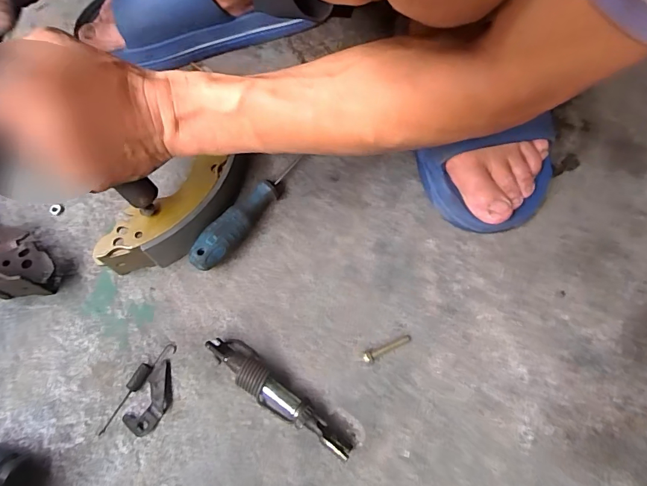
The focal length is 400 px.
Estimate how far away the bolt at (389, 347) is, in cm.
31.8
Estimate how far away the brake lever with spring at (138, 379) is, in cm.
30.4
